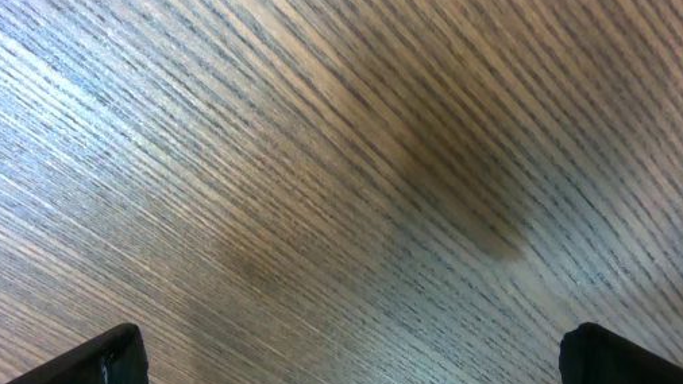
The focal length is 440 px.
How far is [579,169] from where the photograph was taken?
0.10 meters

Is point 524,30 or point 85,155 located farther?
point 85,155

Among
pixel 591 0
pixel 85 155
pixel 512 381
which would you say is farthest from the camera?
pixel 512 381

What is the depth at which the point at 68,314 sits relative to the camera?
0.428 ft

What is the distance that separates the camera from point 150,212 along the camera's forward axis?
0.11 metres

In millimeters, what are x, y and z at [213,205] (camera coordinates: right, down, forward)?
(-32, 3, 111)

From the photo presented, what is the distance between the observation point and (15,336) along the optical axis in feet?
0.45

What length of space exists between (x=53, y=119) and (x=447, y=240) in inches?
3.87

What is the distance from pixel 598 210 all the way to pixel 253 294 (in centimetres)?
9.2

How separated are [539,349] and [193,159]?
10.7 centimetres

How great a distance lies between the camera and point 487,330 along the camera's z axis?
0.396ft

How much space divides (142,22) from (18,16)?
0.03 m

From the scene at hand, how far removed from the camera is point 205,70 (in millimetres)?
97

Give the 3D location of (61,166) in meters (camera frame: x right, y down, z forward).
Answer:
(-0.068, -0.006, 0.110)

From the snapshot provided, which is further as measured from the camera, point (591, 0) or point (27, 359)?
point (27, 359)

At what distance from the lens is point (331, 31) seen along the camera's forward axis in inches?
3.59

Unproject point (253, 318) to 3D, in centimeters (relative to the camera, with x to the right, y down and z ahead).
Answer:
(-2.5, 3.6, 12.5)

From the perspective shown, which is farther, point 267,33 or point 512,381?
point 512,381

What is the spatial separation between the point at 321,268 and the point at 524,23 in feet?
0.25

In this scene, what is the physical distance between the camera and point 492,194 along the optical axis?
10.3cm

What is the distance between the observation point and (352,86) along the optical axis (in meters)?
0.10

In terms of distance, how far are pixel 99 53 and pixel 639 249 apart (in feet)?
0.45

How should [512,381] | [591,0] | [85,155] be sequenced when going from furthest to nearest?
[512,381]
[85,155]
[591,0]
